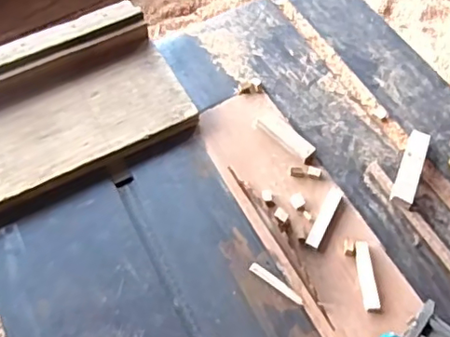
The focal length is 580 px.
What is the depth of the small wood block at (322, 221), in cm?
74.8
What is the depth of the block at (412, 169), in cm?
77.7
